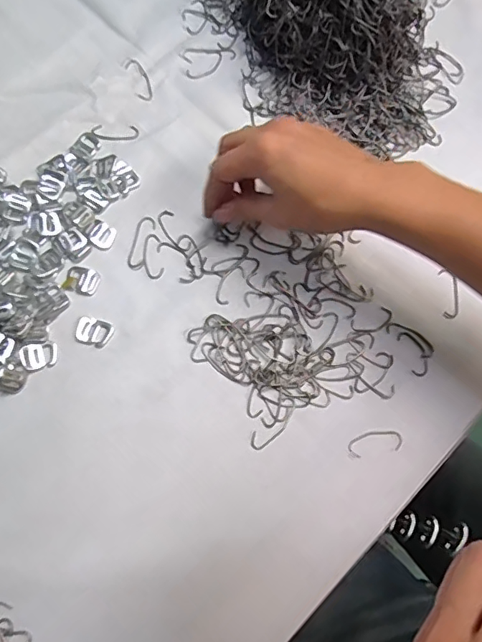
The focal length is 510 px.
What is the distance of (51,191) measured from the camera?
0.387 metres

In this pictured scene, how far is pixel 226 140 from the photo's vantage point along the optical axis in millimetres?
343

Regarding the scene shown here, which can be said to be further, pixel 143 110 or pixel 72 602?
pixel 143 110

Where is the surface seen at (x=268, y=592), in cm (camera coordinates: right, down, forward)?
(1.7, 16.4, 30.7)

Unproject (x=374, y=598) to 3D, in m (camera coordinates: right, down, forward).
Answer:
(0.104, 0.216, 0.396)

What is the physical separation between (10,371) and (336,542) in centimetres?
24.1

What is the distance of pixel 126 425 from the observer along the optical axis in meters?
0.333

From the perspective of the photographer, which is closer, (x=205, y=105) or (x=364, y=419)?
(x=364, y=419)

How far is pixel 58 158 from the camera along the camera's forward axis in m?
0.396

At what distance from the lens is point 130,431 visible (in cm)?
33.2

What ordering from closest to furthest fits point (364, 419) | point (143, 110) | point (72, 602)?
point (72, 602), point (364, 419), point (143, 110)

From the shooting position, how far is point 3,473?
0.319 metres

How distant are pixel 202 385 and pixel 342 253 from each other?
0.473 ft

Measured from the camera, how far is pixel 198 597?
0.299 meters

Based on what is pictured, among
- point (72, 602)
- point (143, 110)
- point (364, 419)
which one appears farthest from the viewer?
point (143, 110)

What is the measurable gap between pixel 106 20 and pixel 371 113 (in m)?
0.245

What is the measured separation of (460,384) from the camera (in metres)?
0.353

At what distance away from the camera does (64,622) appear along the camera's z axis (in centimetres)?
30.0

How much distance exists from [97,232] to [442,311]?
26.2 centimetres

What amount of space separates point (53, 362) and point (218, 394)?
11.6 cm

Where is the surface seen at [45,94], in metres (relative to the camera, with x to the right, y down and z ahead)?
(-0.160, -0.185, 0.415)

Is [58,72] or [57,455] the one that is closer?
[57,455]

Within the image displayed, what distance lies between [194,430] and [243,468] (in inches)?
1.62
